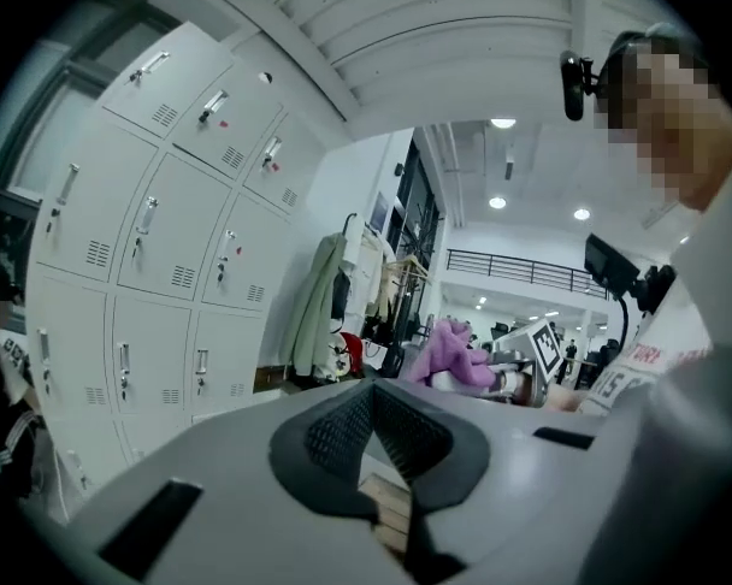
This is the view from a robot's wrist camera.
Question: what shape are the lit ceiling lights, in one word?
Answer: round

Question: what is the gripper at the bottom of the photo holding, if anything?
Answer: it doesn't seem to be holding anything.

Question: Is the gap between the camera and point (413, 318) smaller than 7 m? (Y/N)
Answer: Y

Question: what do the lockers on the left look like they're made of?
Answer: they look like they're made of painted metal.

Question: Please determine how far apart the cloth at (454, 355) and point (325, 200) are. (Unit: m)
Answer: Looks like 1.62 m.

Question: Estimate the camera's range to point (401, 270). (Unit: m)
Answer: Looks like 1.47 m.

